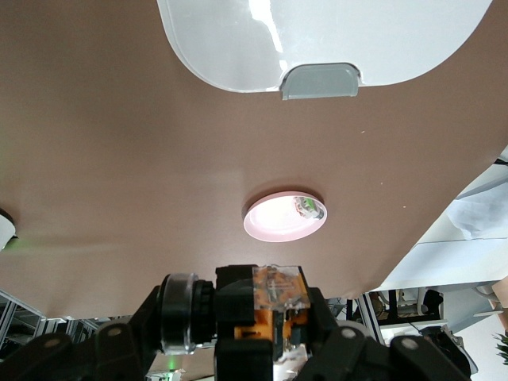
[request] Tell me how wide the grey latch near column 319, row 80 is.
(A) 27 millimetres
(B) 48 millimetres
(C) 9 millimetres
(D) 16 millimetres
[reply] A
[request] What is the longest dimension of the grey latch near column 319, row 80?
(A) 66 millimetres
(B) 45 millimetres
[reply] A
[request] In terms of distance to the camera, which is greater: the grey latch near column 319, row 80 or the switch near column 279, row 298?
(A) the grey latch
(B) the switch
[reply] A
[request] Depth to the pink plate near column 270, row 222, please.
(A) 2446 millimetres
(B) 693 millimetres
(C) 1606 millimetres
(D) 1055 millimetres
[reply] B
